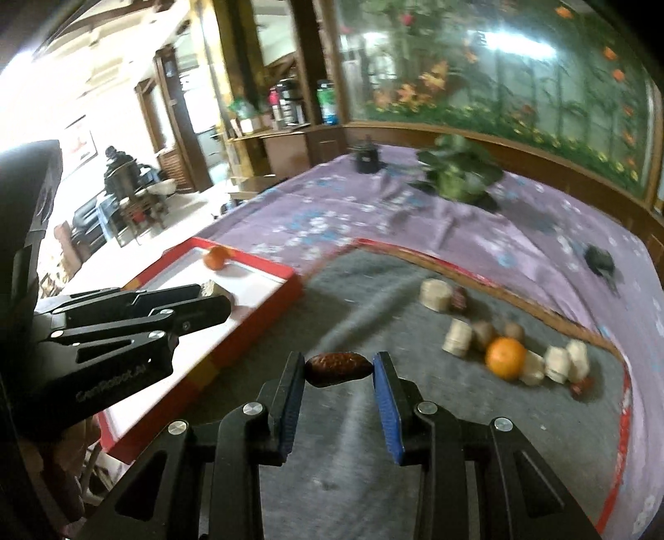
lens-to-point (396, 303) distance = 24.7 centimetres
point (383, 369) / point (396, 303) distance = 15.2 centimetres
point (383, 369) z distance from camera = 10.2 centimetres
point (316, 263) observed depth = 32.2 centimetres
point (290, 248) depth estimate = 35.6 centimetres
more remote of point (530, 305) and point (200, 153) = point (200, 153)
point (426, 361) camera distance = 20.2 centimetres
